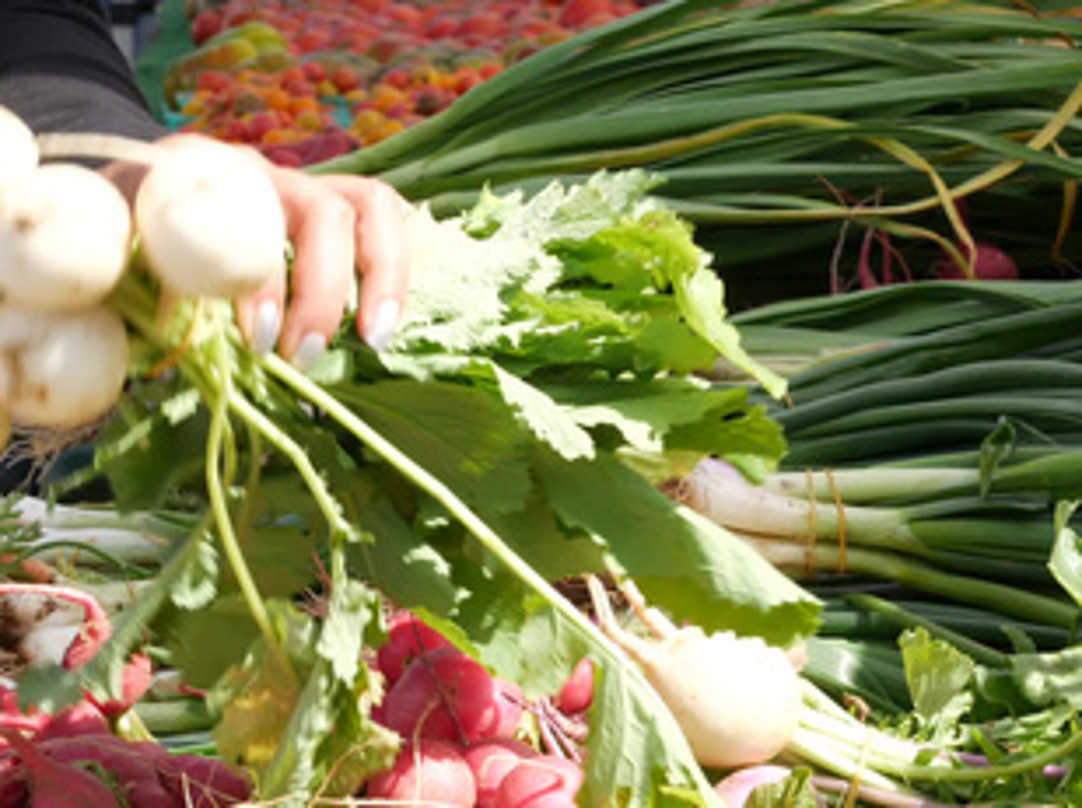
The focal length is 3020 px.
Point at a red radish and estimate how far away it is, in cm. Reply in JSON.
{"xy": [449, 701], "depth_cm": 104.4}
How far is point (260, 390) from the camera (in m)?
0.909
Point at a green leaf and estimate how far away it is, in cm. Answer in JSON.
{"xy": [681, 554], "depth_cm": 97.2}
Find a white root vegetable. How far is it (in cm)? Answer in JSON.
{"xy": [712, 683], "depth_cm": 107.1}
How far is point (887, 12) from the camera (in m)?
1.667
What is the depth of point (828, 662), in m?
1.203
